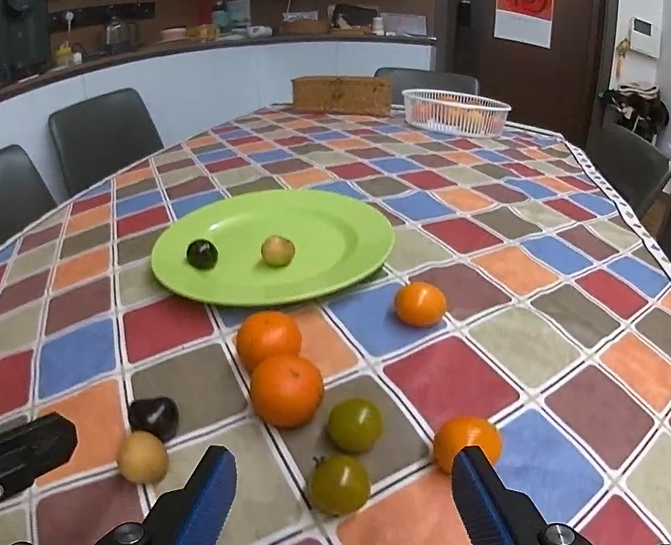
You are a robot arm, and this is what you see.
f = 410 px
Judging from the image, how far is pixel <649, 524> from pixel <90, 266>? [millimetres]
~511 millimetres
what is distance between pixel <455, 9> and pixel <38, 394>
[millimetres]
~2509 millimetres
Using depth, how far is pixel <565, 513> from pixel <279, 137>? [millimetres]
~784 millimetres
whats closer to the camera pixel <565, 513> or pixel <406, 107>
Pixel <565, 513>
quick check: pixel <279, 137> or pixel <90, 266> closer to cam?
Pixel <90, 266>
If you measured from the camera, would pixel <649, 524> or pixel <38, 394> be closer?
Pixel <649, 524>
